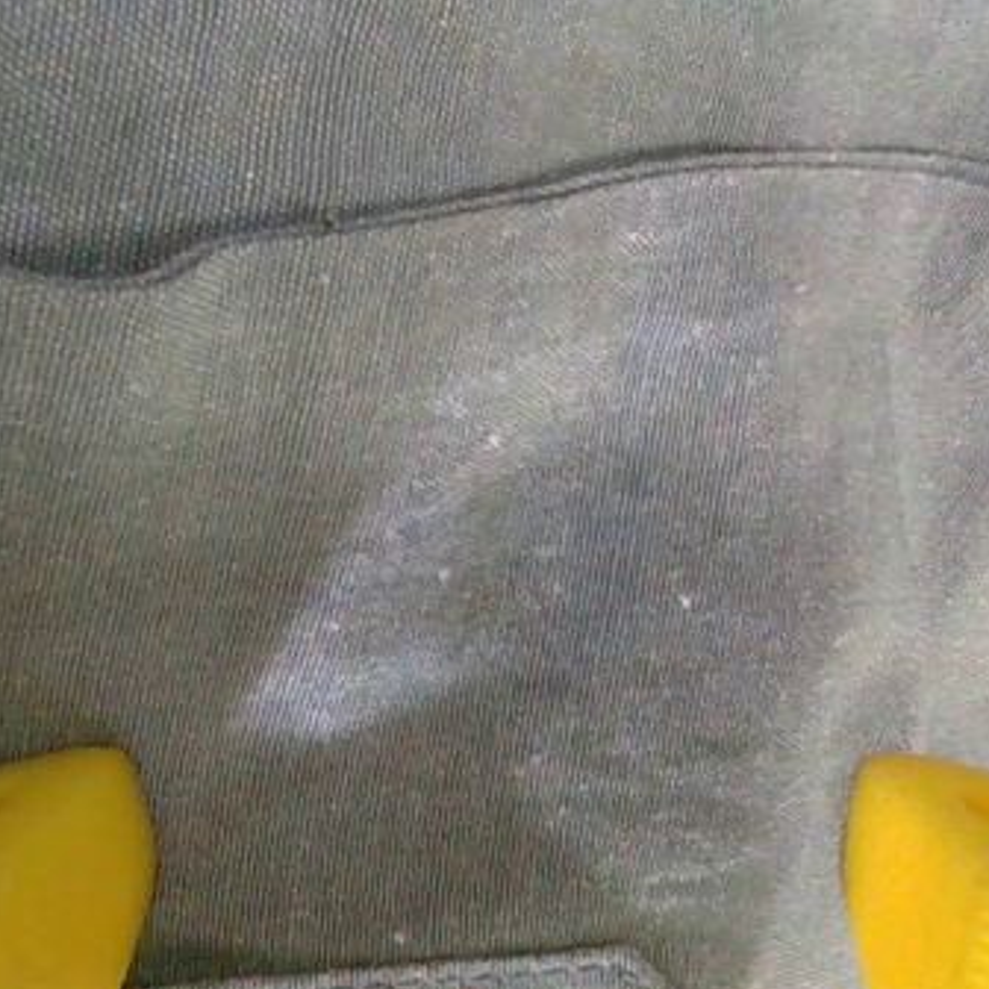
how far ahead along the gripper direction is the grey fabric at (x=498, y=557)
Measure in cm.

1.5 cm

